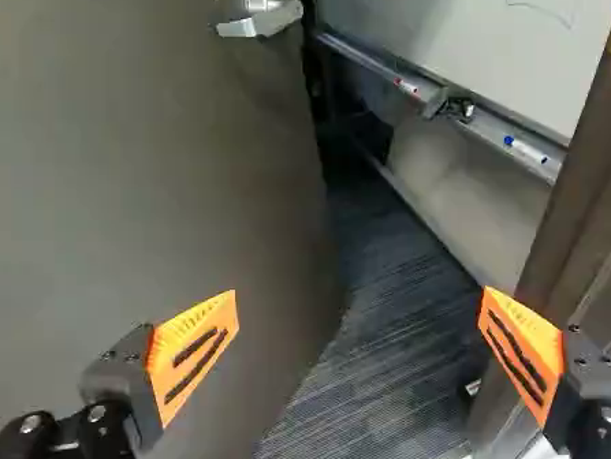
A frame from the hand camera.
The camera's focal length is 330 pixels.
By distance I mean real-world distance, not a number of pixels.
Query: Compute the norm of the vector from pixel column 569, row 252 to pixel column 431, row 377.
Result: 82.2 cm
Query: In terms of distance from the camera, by what margin does pixel column 431, row 287 exceed pixel column 431, row 377?
Result: 24.4 cm
Query: does pixel column 532, row 432 sit closer to the lens than pixel column 569, row 252 does
True or false?
Result: False
Query: So how far away from us is pixel column 428, row 298 in this picture?
Result: 121.2 cm
Query: Which object, pixel column 429, row 26 or pixel column 69, row 336, has more distance to the camera?
Result: Pixel column 429, row 26
Query: I'm wondering how far pixel column 532, row 432 is from pixel column 429, row 26.
Result: 104.0 cm
